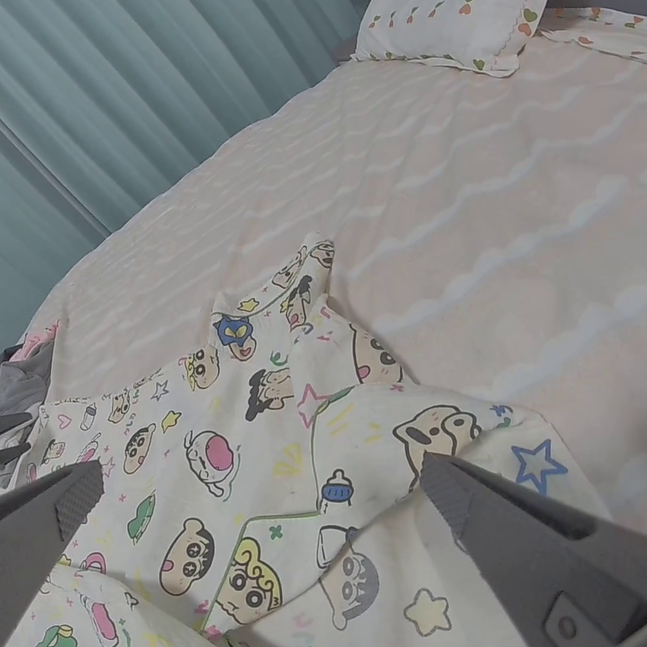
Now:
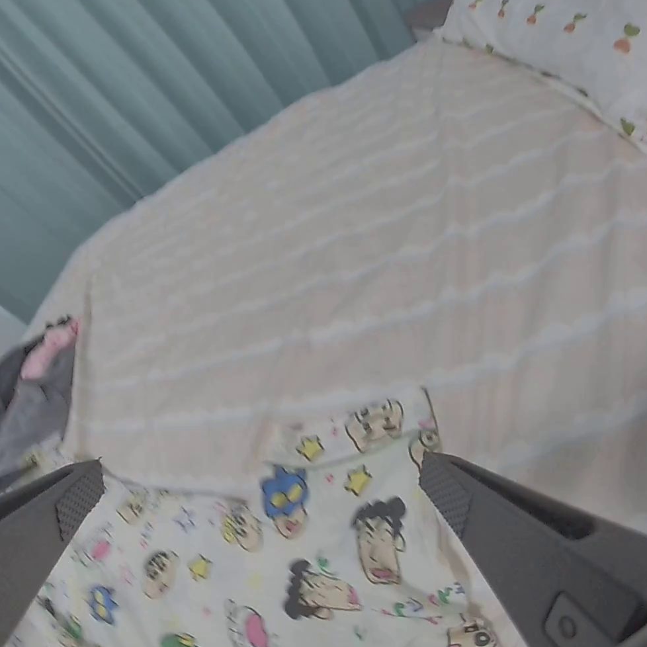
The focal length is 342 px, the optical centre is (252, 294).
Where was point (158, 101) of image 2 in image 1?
[123, 146]
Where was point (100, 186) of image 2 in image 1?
[73, 228]
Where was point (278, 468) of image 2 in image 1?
[220, 315]
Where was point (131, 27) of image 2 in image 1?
[98, 81]
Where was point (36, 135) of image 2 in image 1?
[13, 183]
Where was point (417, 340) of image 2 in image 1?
[323, 218]
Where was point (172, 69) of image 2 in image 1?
[134, 116]
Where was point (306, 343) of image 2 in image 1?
[244, 252]
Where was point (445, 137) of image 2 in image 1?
[347, 114]
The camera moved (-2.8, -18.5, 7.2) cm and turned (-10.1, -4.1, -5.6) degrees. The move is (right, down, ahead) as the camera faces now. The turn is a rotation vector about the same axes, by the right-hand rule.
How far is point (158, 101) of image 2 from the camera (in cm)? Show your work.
Match in image 1: (123, 146)
Lens distortion: too large to triangulate
Depth ≈ 122.7 cm
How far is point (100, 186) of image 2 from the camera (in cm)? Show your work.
Match in image 1: (73, 228)
Lens distortion: too large to triangulate
Depth ≈ 149.5 cm
